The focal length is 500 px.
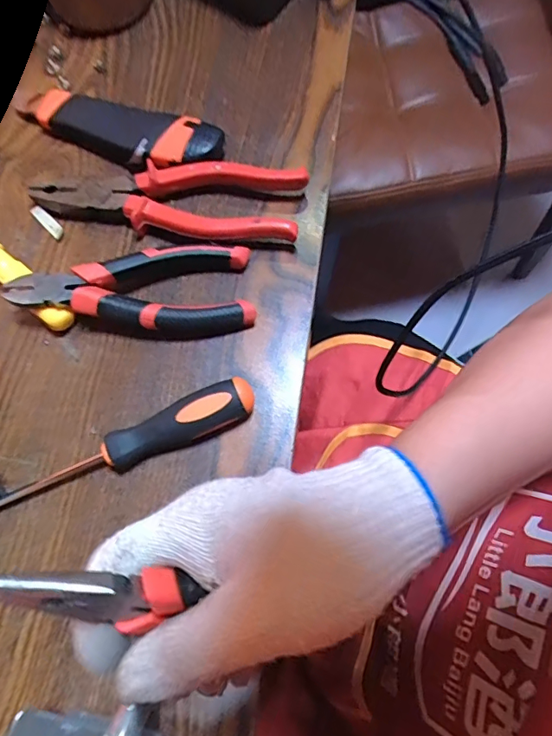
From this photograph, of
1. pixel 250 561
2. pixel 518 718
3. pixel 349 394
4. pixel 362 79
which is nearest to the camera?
pixel 250 561

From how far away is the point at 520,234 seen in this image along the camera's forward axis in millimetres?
858

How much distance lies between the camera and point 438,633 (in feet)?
1.11

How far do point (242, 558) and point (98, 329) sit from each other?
8.17 inches

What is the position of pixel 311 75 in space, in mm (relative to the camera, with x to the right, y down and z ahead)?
(29, -234, 397)

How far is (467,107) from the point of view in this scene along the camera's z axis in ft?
2.17

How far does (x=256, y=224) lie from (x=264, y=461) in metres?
0.16

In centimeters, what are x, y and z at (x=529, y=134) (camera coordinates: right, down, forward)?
(38.3, -35.3, 75.0)

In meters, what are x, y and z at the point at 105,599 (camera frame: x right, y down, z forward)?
(-0.065, 0.089, 0.190)

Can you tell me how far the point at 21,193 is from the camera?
14.44 inches

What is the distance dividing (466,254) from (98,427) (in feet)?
2.77

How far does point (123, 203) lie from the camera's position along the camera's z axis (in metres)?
0.34

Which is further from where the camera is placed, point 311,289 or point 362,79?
point 362,79

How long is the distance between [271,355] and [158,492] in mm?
112

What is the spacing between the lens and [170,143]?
0.36 metres

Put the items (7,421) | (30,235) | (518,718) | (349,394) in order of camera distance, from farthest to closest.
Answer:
1. (349,394)
2. (30,235)
3. (7,421)
4. (518,718)

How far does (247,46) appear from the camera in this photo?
404 millimetres

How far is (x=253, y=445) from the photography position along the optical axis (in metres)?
0.31

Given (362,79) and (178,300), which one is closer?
(178,300)

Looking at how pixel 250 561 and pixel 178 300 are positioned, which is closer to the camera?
pixel 250 561

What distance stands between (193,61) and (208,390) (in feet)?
0.92

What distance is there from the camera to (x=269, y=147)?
37.7cm

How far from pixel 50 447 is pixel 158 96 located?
0.923 ft
